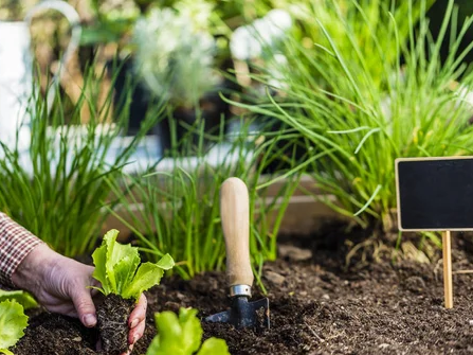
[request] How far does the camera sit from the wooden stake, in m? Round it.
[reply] 1.3
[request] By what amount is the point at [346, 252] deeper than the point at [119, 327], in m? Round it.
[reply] 0.3
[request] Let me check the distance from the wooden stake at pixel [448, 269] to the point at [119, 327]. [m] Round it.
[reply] 0.4
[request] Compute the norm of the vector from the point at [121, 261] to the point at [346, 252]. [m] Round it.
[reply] 0.5
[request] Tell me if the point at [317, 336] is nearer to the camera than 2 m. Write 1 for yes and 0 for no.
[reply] 1
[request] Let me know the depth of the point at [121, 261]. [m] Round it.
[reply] 1.2
